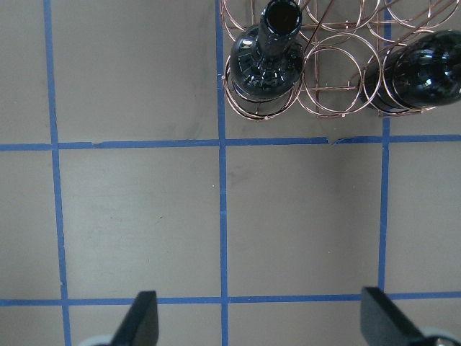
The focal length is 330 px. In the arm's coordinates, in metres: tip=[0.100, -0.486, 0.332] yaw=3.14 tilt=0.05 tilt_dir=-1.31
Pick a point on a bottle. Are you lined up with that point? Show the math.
Bottle: pixel (266, 54)
Spot straight below the gripper: (244, 202)
Offset right in the picture ≈ 0.017 m
Offset up in the picture ≈ 0.151 m
Picture right, in the arm's axes = (cos(yaw), sin(yaw)) = (cos(3.14), sin(3.14)) = (-1.000, 0.002)
Picture up, in the arm's axes = (-sin(yaw), cos(yaw)) = (-0.002, -1.000)
Move = offset right × picture right + offset up × picture up = 0.017 × (-1.000, 0.002) + 0.151 × (-0.002, -1.000) = (-0.017, -0.151) m
New position = tip + move = (0.100, -0.486) + (-0.017, -0.151) = (0.083, -0.637) m
Distance to move = √((-0.017)² + (-0.151)²) = 0.152 m
Lined up (within 0.02 m)? 0.152 ≥ 0.02, so no
